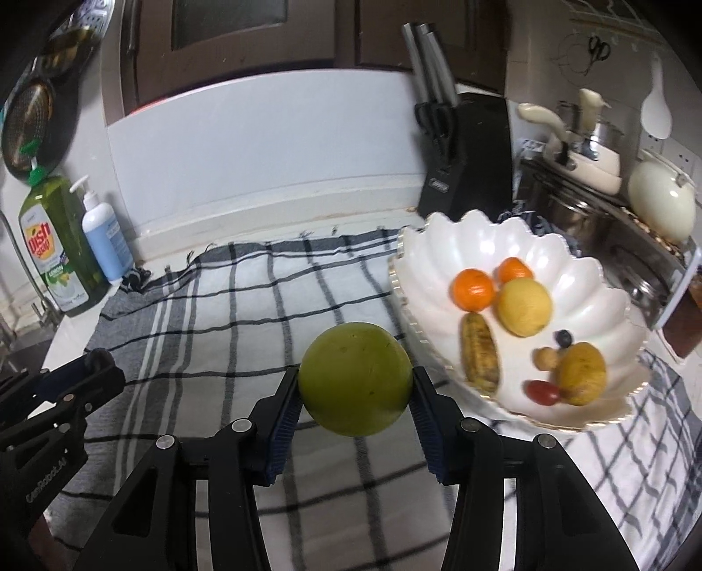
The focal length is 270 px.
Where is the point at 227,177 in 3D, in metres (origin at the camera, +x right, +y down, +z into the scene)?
(-0.196, -0.191, 0.351)

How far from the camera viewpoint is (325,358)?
9.8cm

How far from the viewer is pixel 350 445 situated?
6.90 inches

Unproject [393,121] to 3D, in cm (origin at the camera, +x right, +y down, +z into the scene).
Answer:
(6.2, -29.3, 36.7)

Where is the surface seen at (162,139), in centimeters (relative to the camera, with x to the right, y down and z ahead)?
(-28.2, -23.8, 26.7)

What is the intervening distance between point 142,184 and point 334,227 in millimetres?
328

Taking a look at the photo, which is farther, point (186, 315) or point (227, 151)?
point (227, 151)

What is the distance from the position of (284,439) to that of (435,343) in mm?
170

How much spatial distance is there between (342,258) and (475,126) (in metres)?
0.26

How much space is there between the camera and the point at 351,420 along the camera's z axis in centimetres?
9.3

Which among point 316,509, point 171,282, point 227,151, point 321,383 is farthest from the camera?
point 227,151

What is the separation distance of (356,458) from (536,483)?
144 millimetres

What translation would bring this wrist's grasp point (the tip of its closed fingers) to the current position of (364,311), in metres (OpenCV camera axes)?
(0.009, -0.027, 0.146)

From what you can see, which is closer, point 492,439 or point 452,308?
point 492,439

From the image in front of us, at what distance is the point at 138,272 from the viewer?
0.31 m

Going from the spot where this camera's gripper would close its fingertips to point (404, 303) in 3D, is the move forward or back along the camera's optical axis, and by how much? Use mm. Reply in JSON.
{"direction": "forward", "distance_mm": 65}

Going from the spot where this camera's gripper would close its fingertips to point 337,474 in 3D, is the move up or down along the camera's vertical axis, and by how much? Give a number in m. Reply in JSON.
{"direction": "down", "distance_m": 0.082}

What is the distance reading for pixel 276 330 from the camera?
0.839ft

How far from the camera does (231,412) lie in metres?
0.19

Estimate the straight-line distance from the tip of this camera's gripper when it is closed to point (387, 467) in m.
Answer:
0.09

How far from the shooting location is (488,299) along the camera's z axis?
243 mm

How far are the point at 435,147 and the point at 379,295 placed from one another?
0.820ft

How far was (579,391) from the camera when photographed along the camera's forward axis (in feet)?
0.49

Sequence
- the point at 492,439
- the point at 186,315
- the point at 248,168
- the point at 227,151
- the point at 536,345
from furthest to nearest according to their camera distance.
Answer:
the point at 248,168 > the point at 227,151 > the point at 186,315 > the point at 536,345 > the point at 492,439

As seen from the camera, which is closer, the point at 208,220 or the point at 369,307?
the point at 369,307

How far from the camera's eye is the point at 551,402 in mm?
164

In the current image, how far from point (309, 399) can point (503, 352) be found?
20.1cm
